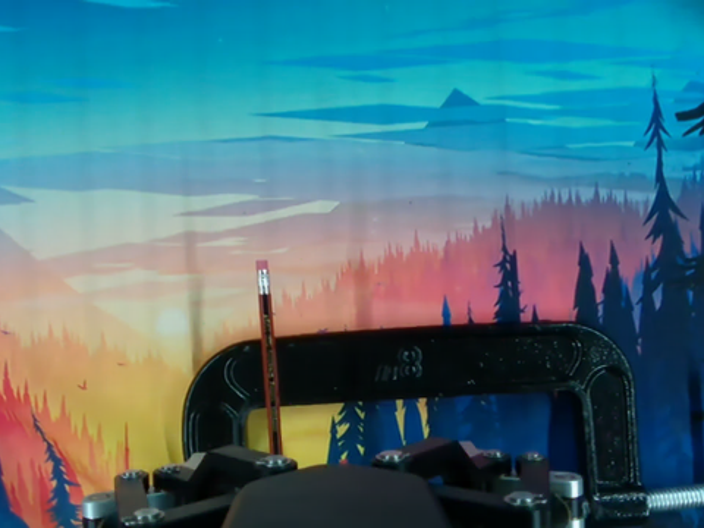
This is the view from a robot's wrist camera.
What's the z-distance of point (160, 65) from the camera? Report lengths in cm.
43.9
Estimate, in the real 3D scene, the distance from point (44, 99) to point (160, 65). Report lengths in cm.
7.9
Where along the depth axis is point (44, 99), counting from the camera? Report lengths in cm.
43.6
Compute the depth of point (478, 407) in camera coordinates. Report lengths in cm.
44.6
